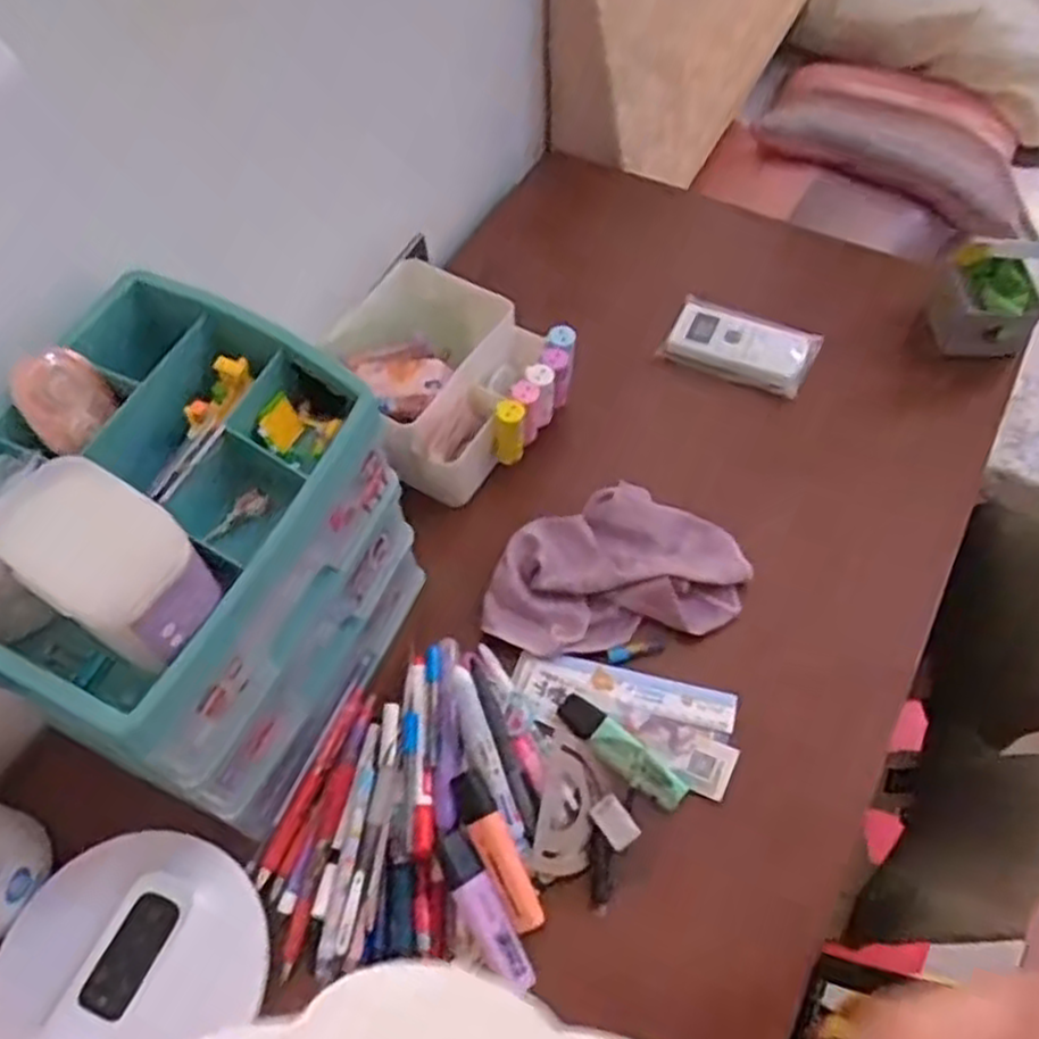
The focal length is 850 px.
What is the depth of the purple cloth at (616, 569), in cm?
67.5
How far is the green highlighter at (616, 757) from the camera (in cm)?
60.4
